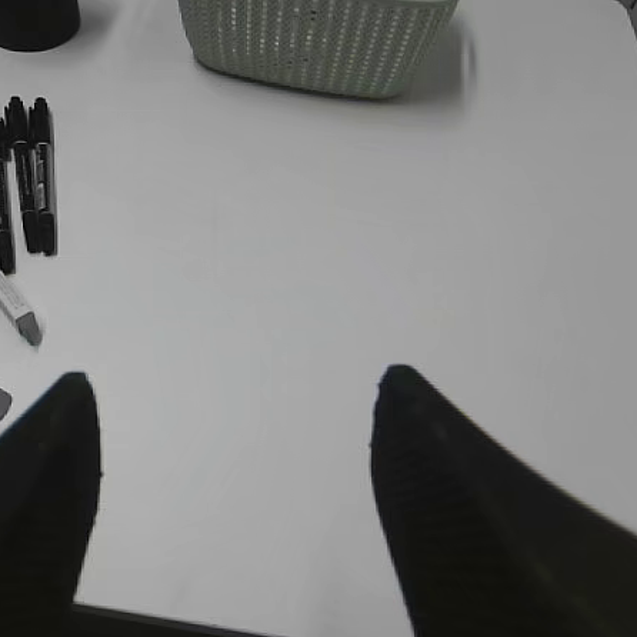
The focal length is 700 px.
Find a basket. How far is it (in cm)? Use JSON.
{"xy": [334, 27], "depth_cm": 46.6}
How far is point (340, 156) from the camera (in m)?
0.482
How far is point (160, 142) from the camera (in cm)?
47.9
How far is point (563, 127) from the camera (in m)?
0.513
